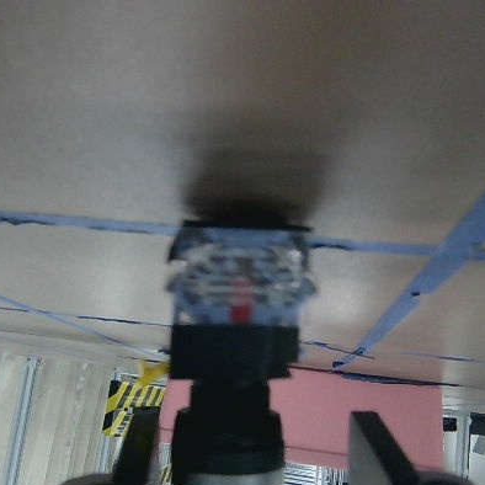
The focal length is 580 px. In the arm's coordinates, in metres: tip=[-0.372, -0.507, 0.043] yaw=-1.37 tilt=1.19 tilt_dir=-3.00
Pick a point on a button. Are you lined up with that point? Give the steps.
Button: pixel (234, 368)
Spot straight below the gripper: (278, 240)
Error right in the picture ≈ -0.008 m
Error up in the picture ≈ 0.017 m, after correcting for the viewing angle (in raw pixels, the point is below the landing spot)
Picture right, in the arm's axes = (cos(yaw), sin(yaw)) = (cos(-1.37), sin(-1.37)) = (0.199, -0.980)
Picture up, in the arm's axes = (-sin(yaw), cos(yaw)) = (0.980, 0.199)
Move = error right × picture right + error up × picture up = -0.008 × (0.199, -0.980) + 0.017 × (0.980, 0.199) = (0.015, 0.011) m
Goal = tip + move = (-0.372, -0.507) + (0.015, 0.011) = (-0.357, -0.496) m
Distance to move = √(0.015² + 0.011²) = 0.019 m
Lined up (within 0.02 m)? 0.019 < 0.02, so yes
